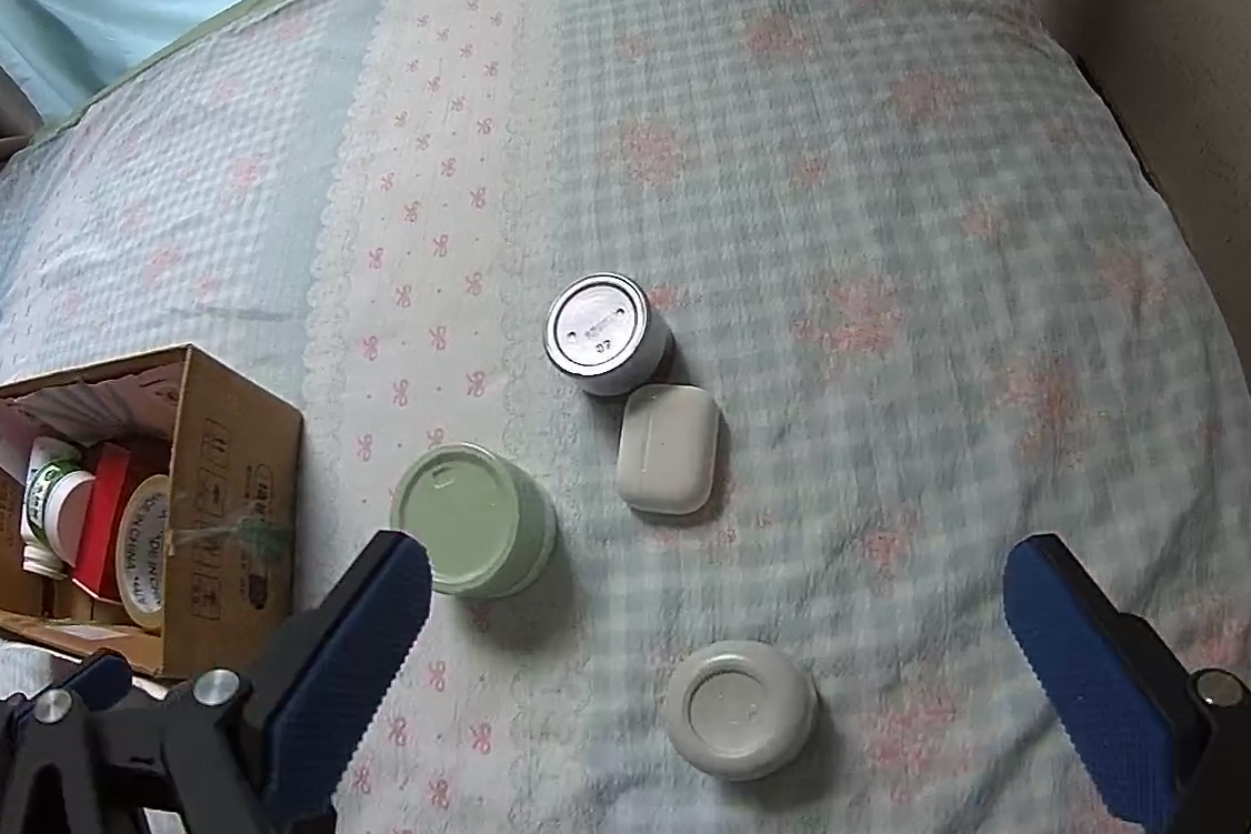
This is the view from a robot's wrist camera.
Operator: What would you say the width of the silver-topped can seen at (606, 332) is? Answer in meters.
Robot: I'd say 0.050 m.
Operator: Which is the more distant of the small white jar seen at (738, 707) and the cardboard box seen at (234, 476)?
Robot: the cardboard box
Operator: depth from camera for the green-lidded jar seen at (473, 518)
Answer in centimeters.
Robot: The green-lidded jar seen at (473, 518) sits about 27.6 cm away.
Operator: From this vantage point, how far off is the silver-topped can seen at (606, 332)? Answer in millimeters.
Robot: That's 303 mm.
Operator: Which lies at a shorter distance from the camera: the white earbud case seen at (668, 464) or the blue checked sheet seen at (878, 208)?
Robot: Looks like the white earbud case.
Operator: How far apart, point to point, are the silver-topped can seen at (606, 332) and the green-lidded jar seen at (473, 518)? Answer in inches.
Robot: Somewhere around 4.0 in.
